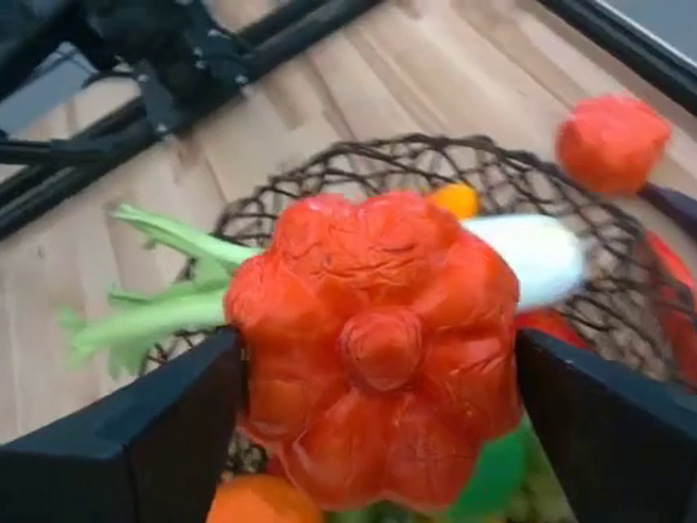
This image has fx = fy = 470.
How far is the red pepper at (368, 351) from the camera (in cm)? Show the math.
Physical span ≈ 5.6 cm
Edges: (250, 356), (512, 347)
Span in the image = √((512 − 250)² + (356 − 347)²) = 262 px
Distance = focal length × physical span / span in the image = 470 × 5.6 / 262 = 10.0 cm
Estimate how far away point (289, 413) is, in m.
0.098
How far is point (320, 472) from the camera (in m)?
0.097
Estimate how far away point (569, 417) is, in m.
0.086
